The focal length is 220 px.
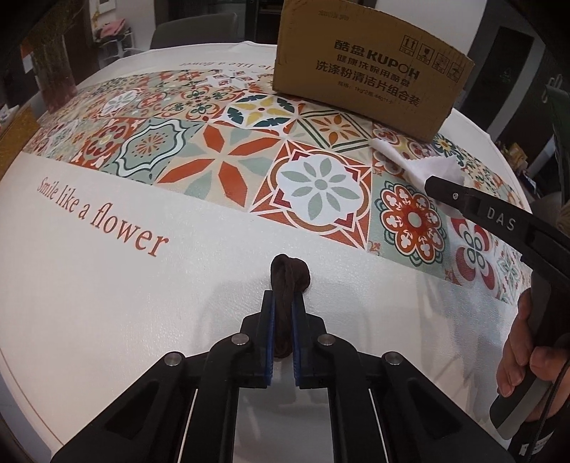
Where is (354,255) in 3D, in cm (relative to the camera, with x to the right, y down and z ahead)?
(5.0, 0.9, 14.8)

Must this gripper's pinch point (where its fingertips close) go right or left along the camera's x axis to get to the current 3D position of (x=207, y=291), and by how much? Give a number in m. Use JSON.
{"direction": "left", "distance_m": 0.046}

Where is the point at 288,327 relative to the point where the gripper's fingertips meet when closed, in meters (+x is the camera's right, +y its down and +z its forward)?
(0.003, 0.008, -0.028)

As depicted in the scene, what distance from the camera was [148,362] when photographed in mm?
101

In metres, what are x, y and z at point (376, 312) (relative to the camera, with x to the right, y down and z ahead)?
(0.062, 0.047, 0.130)

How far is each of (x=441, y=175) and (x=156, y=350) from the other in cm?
25.6

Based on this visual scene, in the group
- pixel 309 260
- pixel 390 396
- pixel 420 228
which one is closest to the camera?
pixel 390 396

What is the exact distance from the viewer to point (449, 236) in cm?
16.8

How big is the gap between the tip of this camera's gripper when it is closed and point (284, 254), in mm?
30

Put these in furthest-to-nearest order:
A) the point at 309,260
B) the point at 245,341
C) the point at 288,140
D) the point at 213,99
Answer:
the point at 213,99 > the point at 288,140 > the point at 309,260 > the point at 245,341

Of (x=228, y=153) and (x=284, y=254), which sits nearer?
(x=284, y=254)

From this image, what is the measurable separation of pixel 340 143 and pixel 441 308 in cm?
18.3

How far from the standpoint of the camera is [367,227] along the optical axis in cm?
16.0

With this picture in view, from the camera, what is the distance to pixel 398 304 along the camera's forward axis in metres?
0.13

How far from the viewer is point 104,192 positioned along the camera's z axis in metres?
0.15

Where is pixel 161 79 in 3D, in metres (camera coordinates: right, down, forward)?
(-0.227, -0.305, 0.279)

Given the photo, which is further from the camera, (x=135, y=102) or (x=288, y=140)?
(x=135, y=102)

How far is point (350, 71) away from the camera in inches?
7.46

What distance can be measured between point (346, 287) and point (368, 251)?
33 millimetres

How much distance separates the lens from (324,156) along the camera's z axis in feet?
0.63

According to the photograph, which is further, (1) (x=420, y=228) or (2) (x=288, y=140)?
(2) (x=288, y=140)

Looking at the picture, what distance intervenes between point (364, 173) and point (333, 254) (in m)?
0.09

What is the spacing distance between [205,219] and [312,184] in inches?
3.51

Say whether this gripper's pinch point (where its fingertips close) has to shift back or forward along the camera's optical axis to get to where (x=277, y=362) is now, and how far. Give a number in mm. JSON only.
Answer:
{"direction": "back", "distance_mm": 19}

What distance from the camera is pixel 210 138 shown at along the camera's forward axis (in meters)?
0.19

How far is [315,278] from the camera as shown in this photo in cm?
13.8

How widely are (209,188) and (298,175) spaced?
0.242 ft
